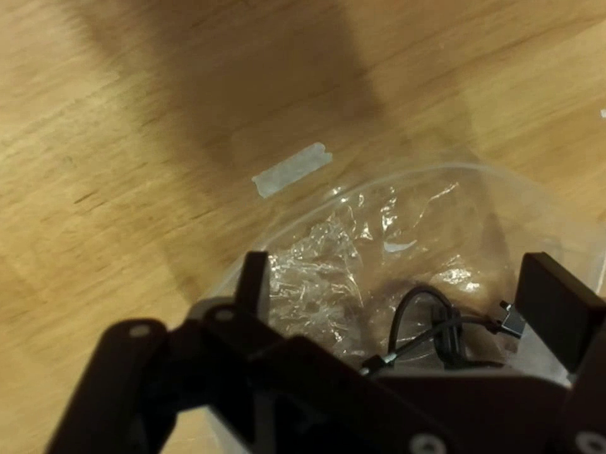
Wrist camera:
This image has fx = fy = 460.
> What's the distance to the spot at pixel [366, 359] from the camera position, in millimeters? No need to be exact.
288 millimeters
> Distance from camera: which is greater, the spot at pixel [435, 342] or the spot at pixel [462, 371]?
The spot at pixel [435, 342]
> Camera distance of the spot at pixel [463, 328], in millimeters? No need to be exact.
285 millimeters
